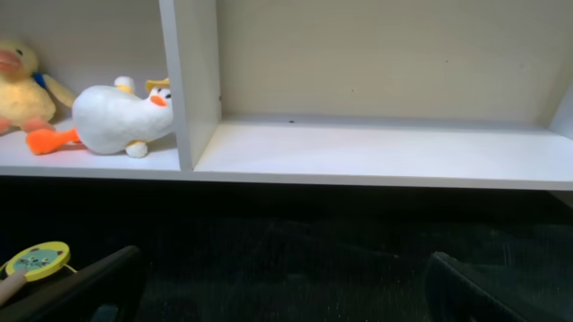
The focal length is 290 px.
- How far must the arm move sideways so the gripper is aligned with the rattle at pixel <37, 260>? In meters, please.
- About 0.247 meters to the left.
- please estimate depth for the rattle at pixel <37, 260>
In meters, please.
- That's 0.287 meters.
- How far is the rattle at pixel <37, 260> from the tool's pointing line, up or down, in the wrist camera image? In meters, please.
- 0.147 meters down in the wrist view.
